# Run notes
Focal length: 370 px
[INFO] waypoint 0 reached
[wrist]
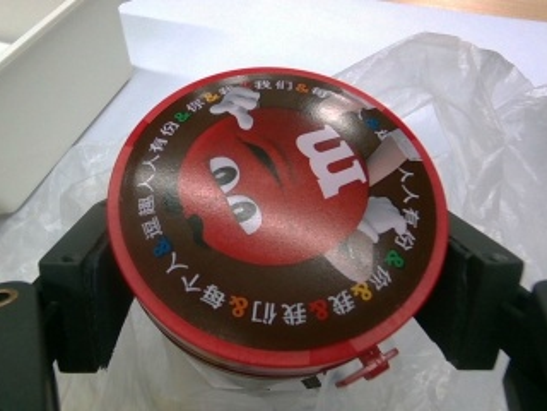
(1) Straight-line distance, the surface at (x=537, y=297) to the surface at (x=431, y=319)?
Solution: Roughly 2.2 cm.
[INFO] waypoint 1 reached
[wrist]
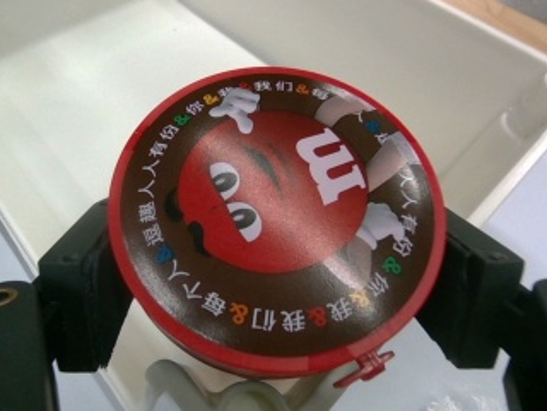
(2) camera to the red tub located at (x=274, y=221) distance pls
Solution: Roughly 6.9 cm.
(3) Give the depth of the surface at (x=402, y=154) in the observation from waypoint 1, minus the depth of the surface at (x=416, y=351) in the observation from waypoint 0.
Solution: -8.8 cm.
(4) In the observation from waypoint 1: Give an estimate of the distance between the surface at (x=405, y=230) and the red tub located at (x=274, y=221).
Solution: Roughly 2.5 cm.
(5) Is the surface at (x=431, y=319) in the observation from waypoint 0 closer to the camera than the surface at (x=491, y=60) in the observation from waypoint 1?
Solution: Yep.
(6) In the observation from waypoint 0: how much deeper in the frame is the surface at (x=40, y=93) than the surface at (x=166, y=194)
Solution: Roughly 12.8 cm.
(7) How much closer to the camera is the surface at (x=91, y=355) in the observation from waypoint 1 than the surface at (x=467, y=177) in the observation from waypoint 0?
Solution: 14.8 cm.
